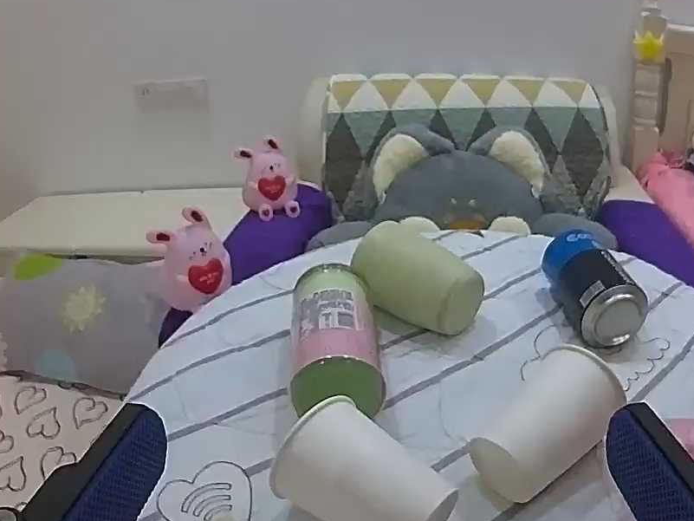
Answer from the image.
Reading the picture like a line of English text, which of the green-pink can at pixel (339, 339) or the blue can at pixel (594, 291) would you reach first?
[1] the green-pink can
[2] the blue can
[1]
After the pale green cup and the blue can at pixel (594, 291) trade places, the blue can at pixel (594, 291) ends up on which side of where it started in the image, right or left?
[1] right
[2] left
[2]
